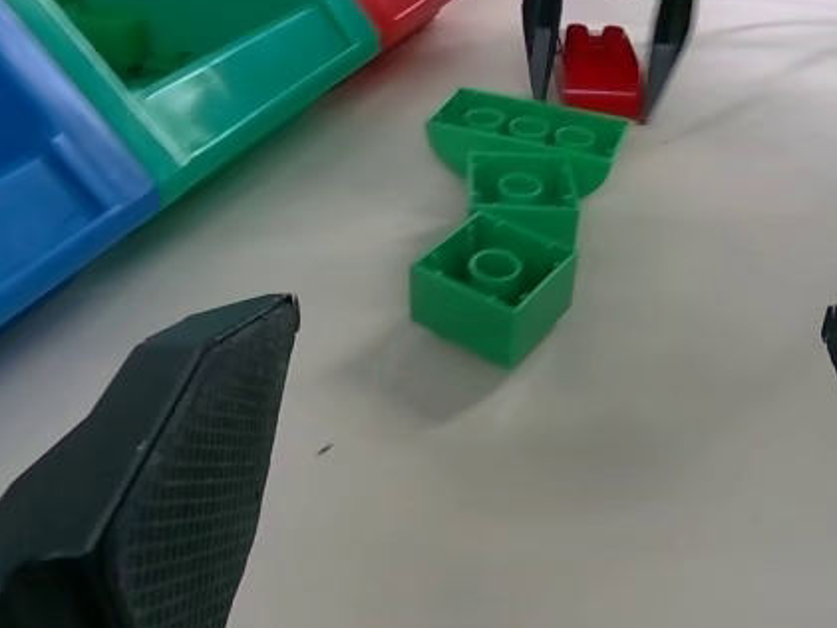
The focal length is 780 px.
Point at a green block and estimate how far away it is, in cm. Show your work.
Pixel: (494, 289)
Endpoints: (428, 253), (558, 318)
Size in pixels = √((558 - 428)² + (318 - 253)²) = 145 px
Physical size ≈ 3.7 cm
Depth = focal length × physical size / size in pixels = 780 × 3.7 / 145 = 19.9 cm
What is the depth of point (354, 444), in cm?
17.7
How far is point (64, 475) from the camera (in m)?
0.061
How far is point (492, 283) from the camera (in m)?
0.193
